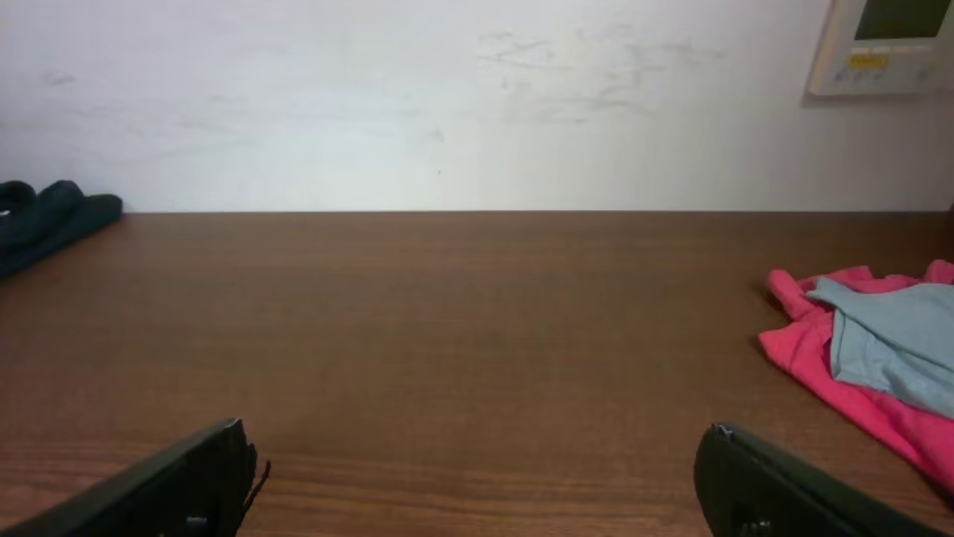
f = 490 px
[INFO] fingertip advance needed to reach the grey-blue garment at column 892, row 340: 22.9 cm
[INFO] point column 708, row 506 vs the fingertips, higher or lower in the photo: Lower
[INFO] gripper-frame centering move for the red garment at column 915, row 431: Right: 26.3 cm, down: 13.7 cm
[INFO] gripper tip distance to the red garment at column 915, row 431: 33.2 cm
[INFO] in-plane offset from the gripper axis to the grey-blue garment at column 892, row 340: Right: 30.7 cm, down: 12.5 cm
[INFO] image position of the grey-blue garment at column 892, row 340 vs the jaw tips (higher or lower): Higher
